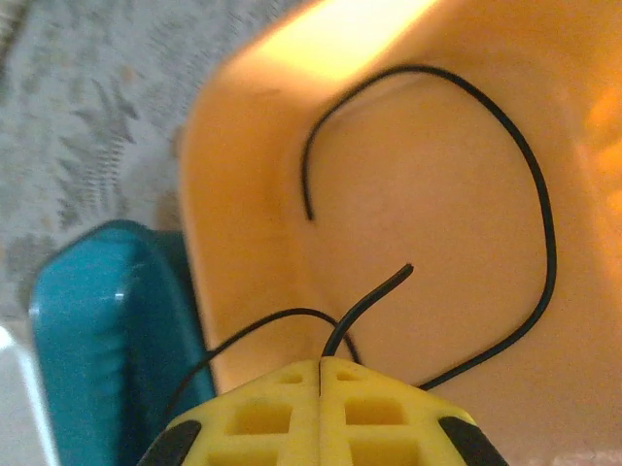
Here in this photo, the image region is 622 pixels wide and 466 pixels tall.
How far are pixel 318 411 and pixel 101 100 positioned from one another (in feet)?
1.072

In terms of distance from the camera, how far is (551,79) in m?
0.139

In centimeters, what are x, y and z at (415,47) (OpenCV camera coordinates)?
(4.0, -7.4, 15.0)

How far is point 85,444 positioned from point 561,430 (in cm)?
28.3

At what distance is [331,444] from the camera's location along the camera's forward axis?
56mm

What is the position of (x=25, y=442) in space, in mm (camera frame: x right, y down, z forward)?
(-244, 178, 319)

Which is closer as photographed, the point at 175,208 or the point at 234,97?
the point at 234,97

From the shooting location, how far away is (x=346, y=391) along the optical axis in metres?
0.072

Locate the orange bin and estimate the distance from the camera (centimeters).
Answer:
(408, 194), 17.3 centimeters

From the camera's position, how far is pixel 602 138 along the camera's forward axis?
12.9 centimetres

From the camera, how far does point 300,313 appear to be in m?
0.191

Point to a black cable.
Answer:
(369, 295)

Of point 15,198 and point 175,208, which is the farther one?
point 15,198

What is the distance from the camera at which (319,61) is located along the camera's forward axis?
151mm

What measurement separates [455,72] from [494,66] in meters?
0.015

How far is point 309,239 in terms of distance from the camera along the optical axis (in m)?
0.202

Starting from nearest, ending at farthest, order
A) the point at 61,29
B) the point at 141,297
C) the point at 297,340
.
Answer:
1. the point at 297,340
2. the point at 141,297
3. the point at 61,29

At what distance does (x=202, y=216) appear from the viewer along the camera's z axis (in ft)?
0.529

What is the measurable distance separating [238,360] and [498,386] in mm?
111
